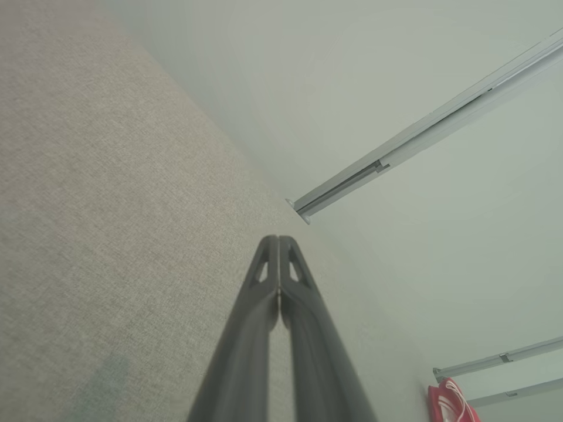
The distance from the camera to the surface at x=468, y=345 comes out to 110.6 cm.
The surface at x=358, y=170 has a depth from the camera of 76.5 cm.
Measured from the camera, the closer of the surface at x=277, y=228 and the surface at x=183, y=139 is the surface at x=183, y=139.
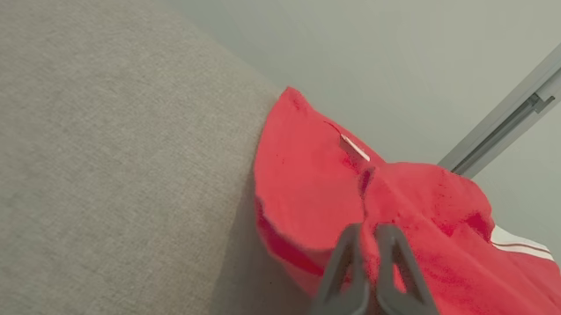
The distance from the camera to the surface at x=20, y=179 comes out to 18.0 cm.
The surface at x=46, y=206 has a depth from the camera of 17.6 cm.
